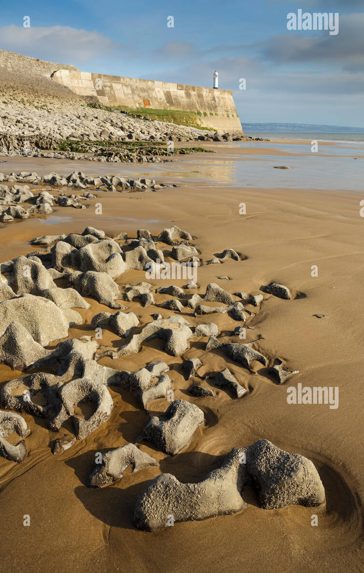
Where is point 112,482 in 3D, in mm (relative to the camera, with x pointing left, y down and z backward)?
(368, 1043, -2099)

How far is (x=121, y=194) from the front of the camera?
33.9 ft

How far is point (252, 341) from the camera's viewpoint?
11.6 feet

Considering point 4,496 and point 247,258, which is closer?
point 4,496

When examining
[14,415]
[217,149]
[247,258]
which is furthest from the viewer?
[217,149]

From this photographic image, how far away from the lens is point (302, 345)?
3.49m

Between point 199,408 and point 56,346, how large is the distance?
133cm

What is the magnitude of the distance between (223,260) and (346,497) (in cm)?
379

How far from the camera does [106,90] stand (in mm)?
42384

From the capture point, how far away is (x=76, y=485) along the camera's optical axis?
2.08 meters

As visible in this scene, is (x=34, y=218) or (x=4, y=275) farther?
(x=34, y=218)

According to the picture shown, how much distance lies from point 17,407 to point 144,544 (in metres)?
1.24

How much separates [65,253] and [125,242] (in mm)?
1384

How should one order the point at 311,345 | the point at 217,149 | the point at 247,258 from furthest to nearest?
the point at 217,149, the point at 247,258, the point at 311,345

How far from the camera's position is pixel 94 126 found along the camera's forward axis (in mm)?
29861

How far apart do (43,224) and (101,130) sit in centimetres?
2453

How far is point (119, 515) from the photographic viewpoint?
1931mm

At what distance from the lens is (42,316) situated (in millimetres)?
3321

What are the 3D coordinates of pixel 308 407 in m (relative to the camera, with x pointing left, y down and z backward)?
(-0.87, 0.83, -2.75)

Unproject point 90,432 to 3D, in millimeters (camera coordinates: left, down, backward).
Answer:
(569, 908, -2446)

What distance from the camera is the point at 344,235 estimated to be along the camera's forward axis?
6.94 meters

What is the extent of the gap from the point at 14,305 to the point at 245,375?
1944 millimetres

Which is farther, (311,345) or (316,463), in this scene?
(311,345)
